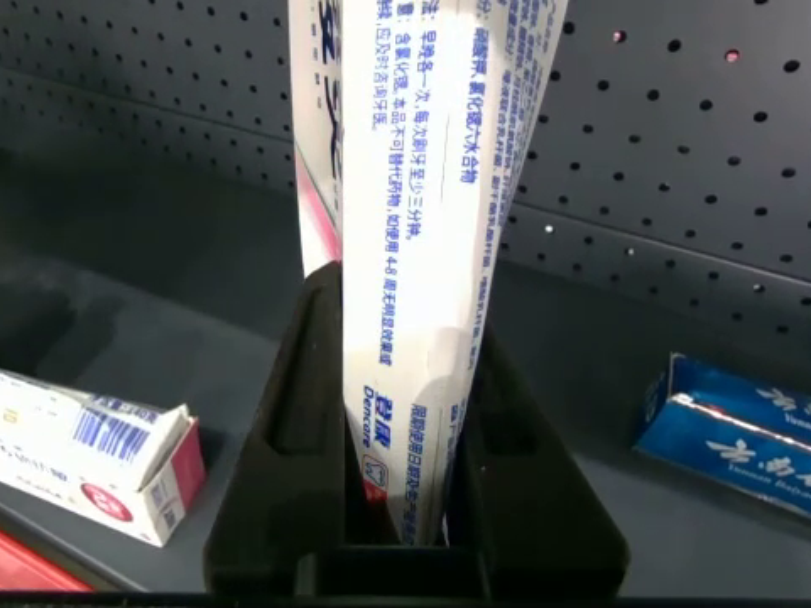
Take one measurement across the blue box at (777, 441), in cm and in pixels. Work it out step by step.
Actual span ≈ 5.7 cm
Edge pixels: (757, 495), (796, 394)
Span in the image = √((796 - 757)² + (495 - 394)²) = 108 px
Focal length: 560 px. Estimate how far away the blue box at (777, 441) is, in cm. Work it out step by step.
Depth = focal length · actual span / span in the image = 560 · 5.7 / 108 = 29.6 cm
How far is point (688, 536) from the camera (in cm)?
27.0
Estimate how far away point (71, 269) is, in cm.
41.4
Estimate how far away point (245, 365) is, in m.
0.348
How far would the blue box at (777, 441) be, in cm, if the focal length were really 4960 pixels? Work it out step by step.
Depth = focal length · actual span / span in the image = 4960 · 5.7 / 108 = 261.8 cm
